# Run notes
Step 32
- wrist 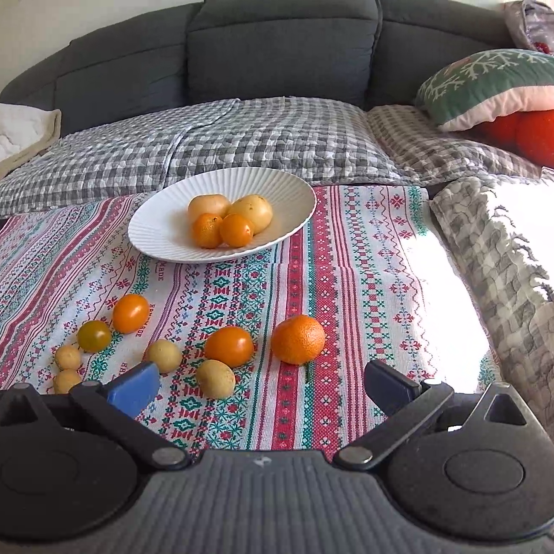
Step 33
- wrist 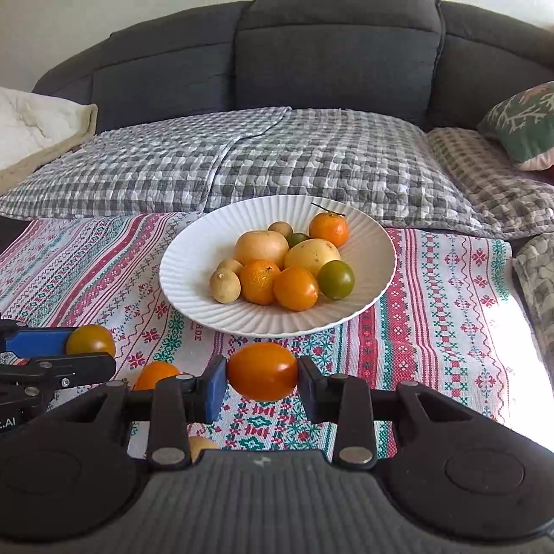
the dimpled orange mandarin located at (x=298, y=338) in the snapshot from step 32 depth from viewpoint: 211 mm
